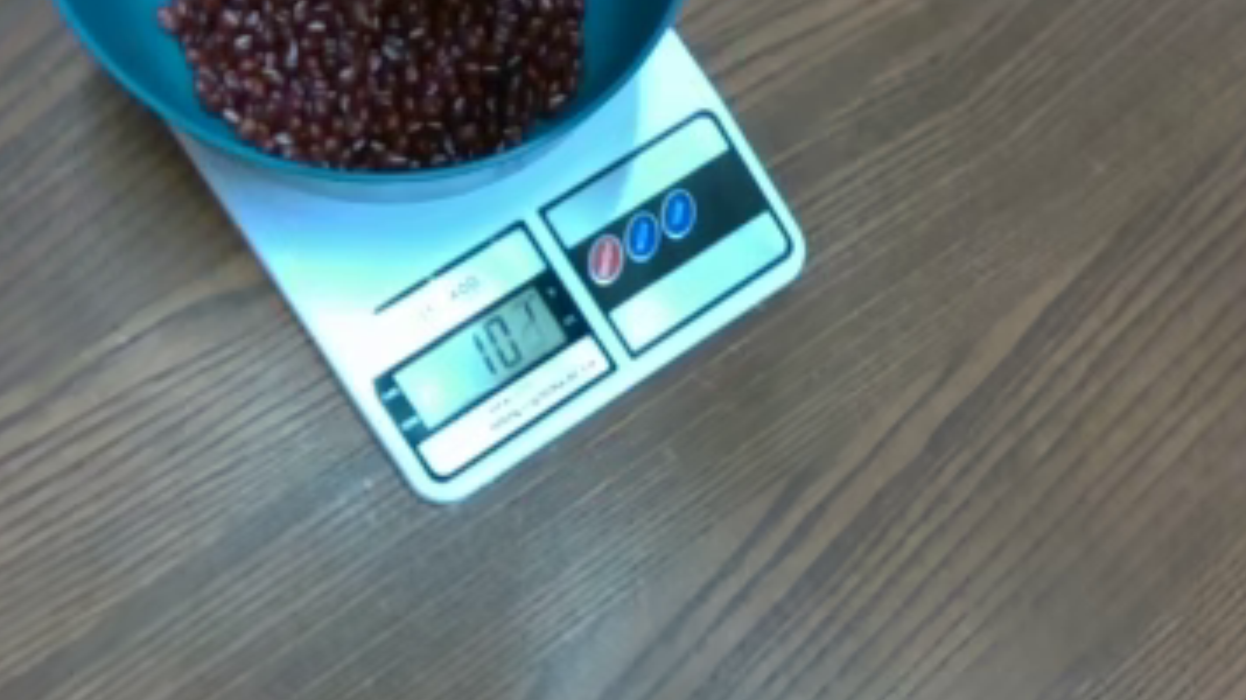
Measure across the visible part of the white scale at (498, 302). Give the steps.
Real span ≈ 15.2 cm
Opposite edges: (310, 331), (701, 71)
Apparent span = √((701 - 310)² + (331 - 71)²) = 470 px
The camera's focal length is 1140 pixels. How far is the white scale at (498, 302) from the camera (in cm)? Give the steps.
Distance from the camera = focal length · real span / apparent span = 1140 · 15.2 / 470 = 36.9 cm
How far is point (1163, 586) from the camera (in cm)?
40.2
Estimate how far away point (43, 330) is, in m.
0.349
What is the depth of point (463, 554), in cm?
36.3
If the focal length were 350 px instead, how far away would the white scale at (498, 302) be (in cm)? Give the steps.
Distance from the camera = focal length · real span / apparent span = 350 · 15.2 / 470 = 11.3 cm
